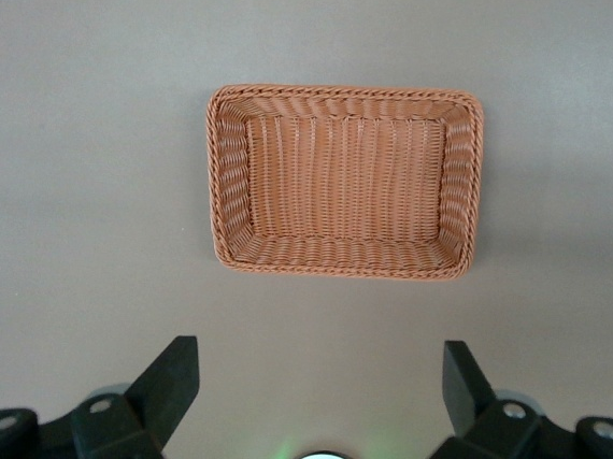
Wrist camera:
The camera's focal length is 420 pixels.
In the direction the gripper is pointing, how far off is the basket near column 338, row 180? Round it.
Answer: About 43 centimeters.
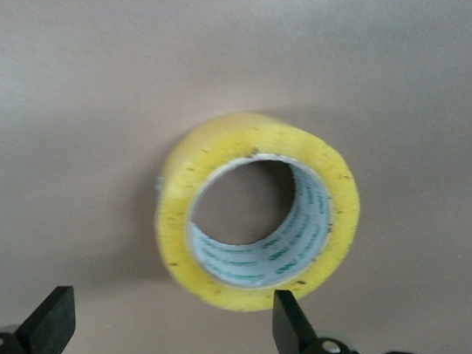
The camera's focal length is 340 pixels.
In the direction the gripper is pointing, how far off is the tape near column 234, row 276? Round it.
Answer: About 4 centimeters.
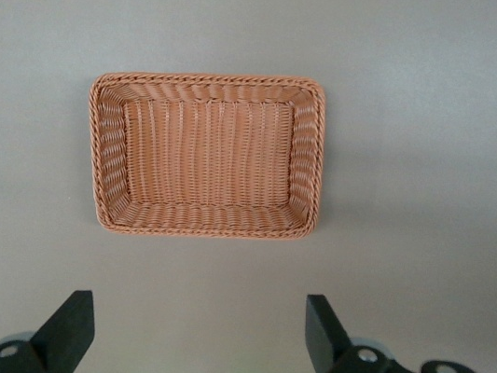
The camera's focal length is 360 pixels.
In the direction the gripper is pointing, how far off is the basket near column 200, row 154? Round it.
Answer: About 44 centimeters.
